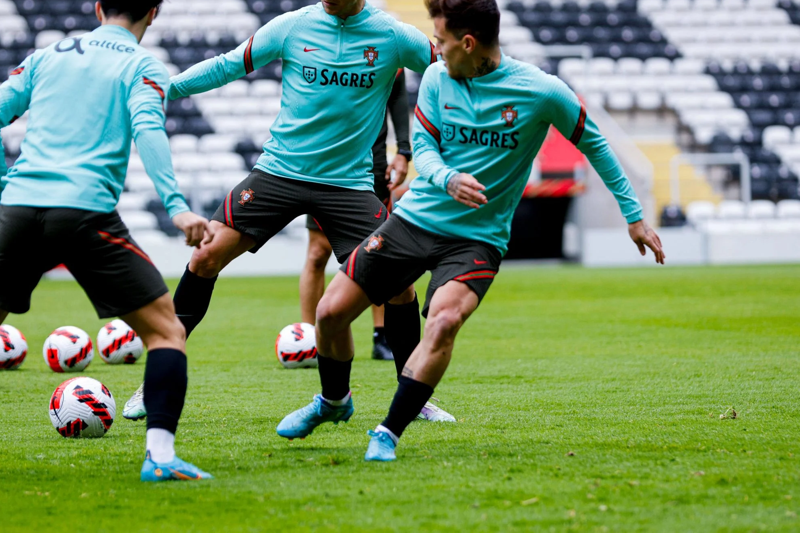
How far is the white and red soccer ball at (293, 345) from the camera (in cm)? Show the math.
Edge pixels: (296, 322), (296, 368)
Physical size ≈ 28.6 cm
Size in pixels = 368 − 322 = 46 px
Focal length ≈ 2350 px
Depth = focal length × physical size / size in pixels = 2350 × 28.6 / 46 = 1461.1 cm
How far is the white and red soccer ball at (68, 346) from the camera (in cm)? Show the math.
Edge pixels: (42, 349), (93, 349)
Physical size ≈ 31.3 cm
Size in pixels = 93 − 42 = 51 px
Depth = focal length × physical size / size in pixels = 2350 × 31.3 / 51 = 1442.3 cm
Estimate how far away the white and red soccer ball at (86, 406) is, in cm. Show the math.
Edge pixels: (49, 406), (115, 406)
Physical size ≈ 29.3 cm
Size in pixels = 115 − 49 = 66 px
Depth = focal length × physical size / size in pixels = 2350 × 29.3 / 66 = 1043.3 cm
